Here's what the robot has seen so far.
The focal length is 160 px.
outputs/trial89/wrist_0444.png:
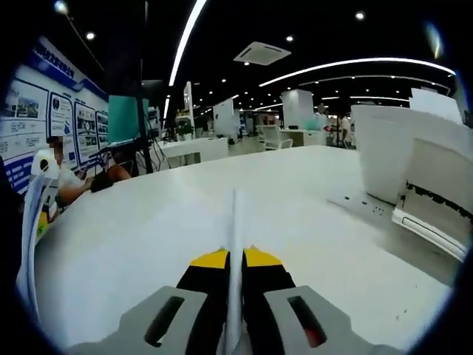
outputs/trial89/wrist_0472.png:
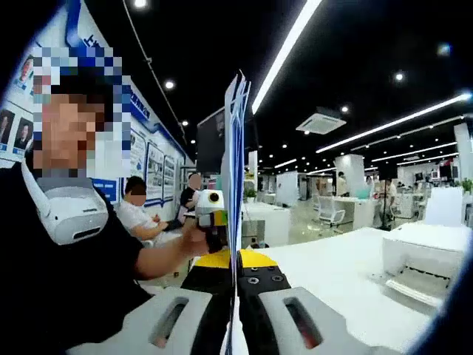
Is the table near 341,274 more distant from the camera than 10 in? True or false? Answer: true
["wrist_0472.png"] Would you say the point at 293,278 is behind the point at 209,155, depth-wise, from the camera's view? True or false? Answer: false
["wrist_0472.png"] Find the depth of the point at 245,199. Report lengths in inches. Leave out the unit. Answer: 136
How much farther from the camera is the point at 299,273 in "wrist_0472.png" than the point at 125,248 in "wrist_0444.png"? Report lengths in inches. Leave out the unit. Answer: 12
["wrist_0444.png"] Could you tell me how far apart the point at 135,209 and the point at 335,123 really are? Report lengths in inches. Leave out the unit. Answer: 167
